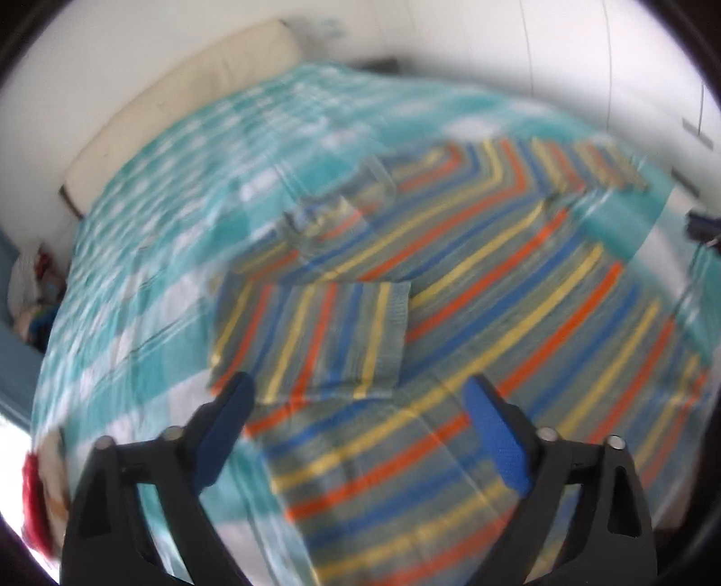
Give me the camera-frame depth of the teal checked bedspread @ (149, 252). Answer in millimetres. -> about 498 mm
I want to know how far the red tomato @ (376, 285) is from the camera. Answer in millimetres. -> There isn't a red tomato in this view.
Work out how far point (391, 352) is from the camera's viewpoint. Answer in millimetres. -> about 213 mm
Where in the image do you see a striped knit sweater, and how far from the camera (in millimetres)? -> (517, 315), 194 mm
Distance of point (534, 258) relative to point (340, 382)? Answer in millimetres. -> about 199 mm
